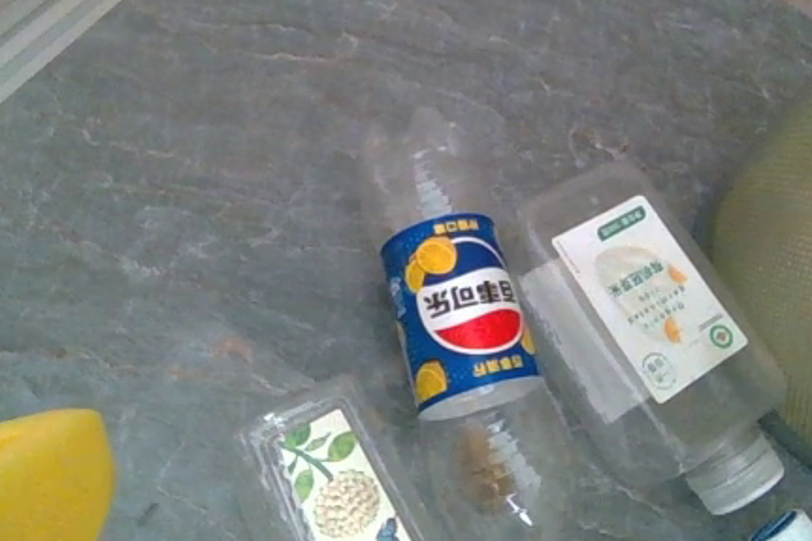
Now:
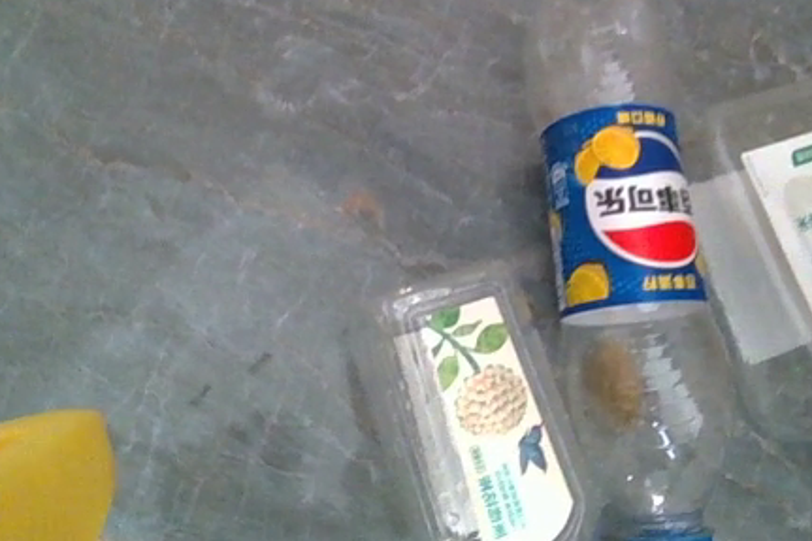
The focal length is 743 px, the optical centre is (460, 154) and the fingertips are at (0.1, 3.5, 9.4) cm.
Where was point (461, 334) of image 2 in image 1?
[313, 448]
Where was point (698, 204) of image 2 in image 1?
[522, 291]
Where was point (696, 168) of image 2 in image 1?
[521, 259]
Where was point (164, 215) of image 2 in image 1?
[43, 393]
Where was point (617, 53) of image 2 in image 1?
[431, 173]
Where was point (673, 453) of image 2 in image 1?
[528, 519]
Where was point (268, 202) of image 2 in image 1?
[142, 362]
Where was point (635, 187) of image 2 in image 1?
[457, 287]
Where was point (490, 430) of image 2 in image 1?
[348, 531]
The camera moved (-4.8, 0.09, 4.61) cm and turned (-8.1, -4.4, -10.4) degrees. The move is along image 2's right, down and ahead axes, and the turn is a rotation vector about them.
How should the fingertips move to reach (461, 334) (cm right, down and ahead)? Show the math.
In image 1: (313, 448)
Lens distortion: small
With the camera's turn undone = (313, 448) rotated by (8.1, 4.4, 10.4) degrees = (338, 305)
Shift in x = 338 − 461 = -123 px
Pixels from centre = 338 − 460 = -122 px
Depth = (focal length × move right − pixels from centre × move ahead) / shift = (743 × (-4.8) − (-122) × 4.61) / (-123) = (-3566.4 − (-562.42)) / (-123) = -3003.98 / (-123) = 24.4 cm
Right of the camera = (x − centre x) × depth / focal length = (461 − 460) × 24.4 / 743 = 0.0 cm
Down from the camera = (y − centre y) × depth / focal length = (334 − 154) × 24.4 / 743 = 5.9 cm
From the fingertips = (right, down, depth) − fingertips = (0.0, 5.9, 24.4) − (0.1, 3.5, 9.4) = (-0.1, 2.4, 15.0) cm
Between the fingers? no
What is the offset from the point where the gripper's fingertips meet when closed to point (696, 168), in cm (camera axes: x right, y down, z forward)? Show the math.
In image 1: (521, 259)
Lens distortion: small
With the camera's turn undone = (521, 259) rotated by (8.1, 4.4, 10.4) degrees = (567, 169)
Shift in x = 567 − 696 = -129 px
Pixels from centre = 567 − 460 = 107 px
Depth = (focal length × move right − pixels from centre × move ahead) / shift = (743 × (-4.8) − 107 × 4.61) / (-129) = (-3566.4 − 493.27) / (-129) = -4059.67 / (-129) = 31.5 cm
Right of the camera = (x − centre x) × depth / focal length = (696 − 460) × 31.5 / 743 = 10.0 cm
Down from the camera = (y − centre y) × depth / focal length = (168 − 154) × 31.5 / 743 = 0.6 cm
From the fingertips = (right, down, depth) − fingertips = (10.0, 0.6, 31.5) − (0.1, 3.5, 9.4) = (9.9, -2.9, 22.1) cm
Between the fingers? no
